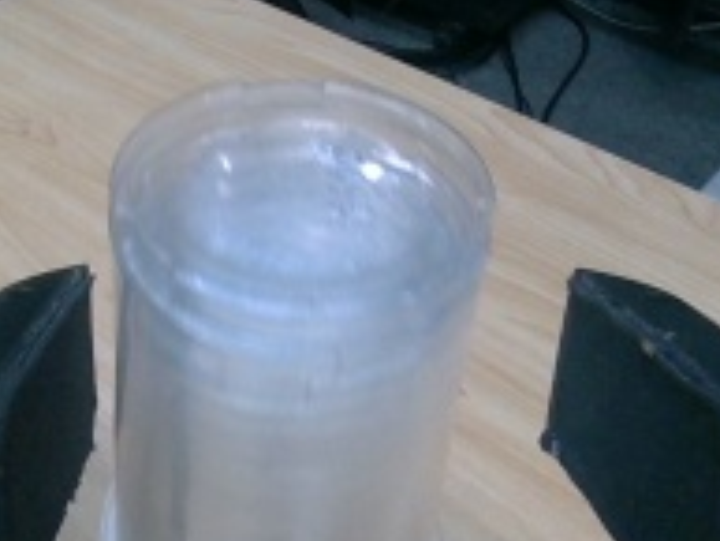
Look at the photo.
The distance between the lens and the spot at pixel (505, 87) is 166.6 cm.
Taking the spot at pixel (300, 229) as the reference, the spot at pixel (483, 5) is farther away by 147.7 cm.
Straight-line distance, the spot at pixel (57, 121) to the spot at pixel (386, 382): 37.9 cm.
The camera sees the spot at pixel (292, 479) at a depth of 11.1 cm.
